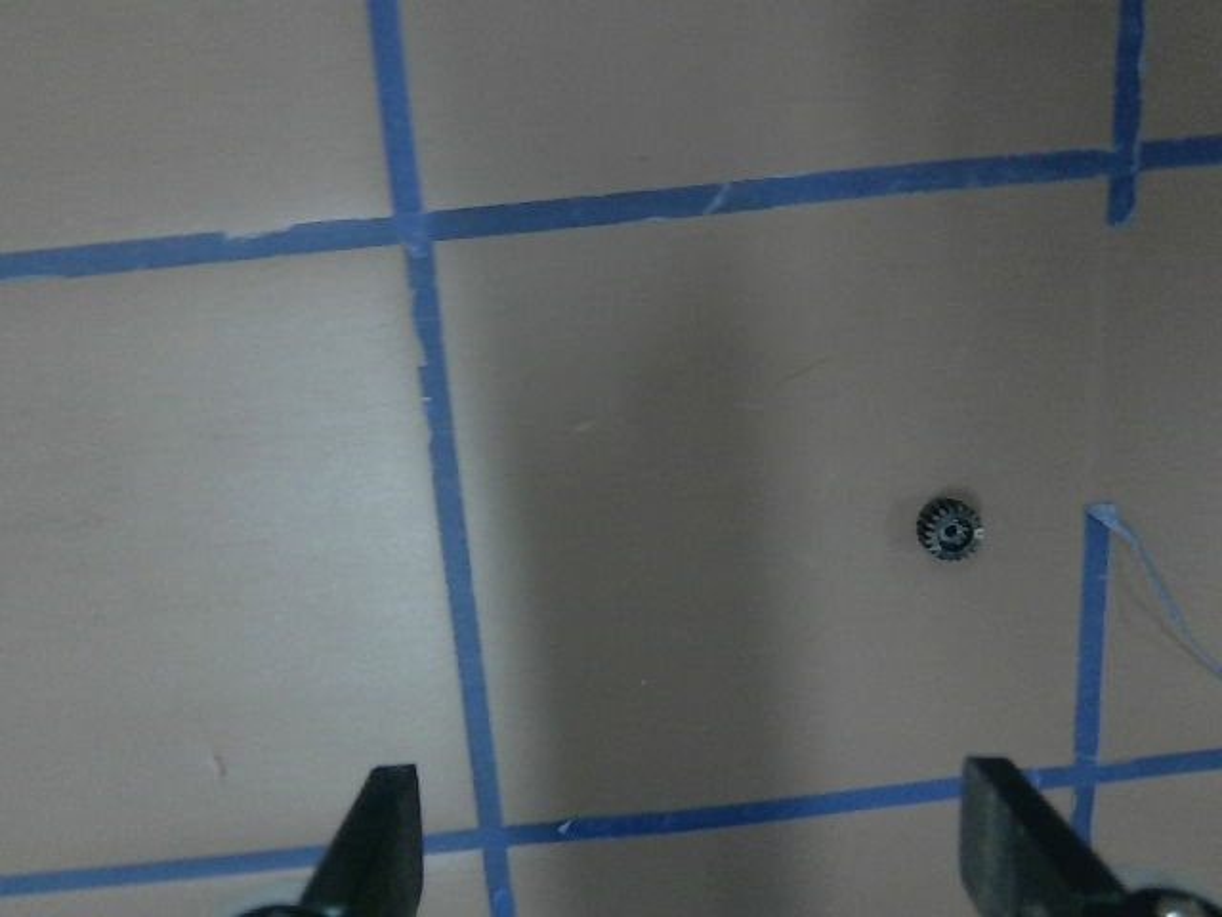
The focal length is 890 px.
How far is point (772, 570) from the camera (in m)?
0.337
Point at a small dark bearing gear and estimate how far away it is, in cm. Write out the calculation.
Position in the image: (948, 524)
Opposite edges: (926, 505), (973, 553)
Span in pixels = √((973 − 926)² + (553 − 505)²) = 67 px
True span ≈ 2.5 cm
Distance from the camera = focal length × true span ÷ span in pixels = 890 × 2.5 ÷ 67 = 33.2 cm
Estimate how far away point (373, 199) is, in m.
0.300
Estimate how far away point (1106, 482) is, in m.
0.332
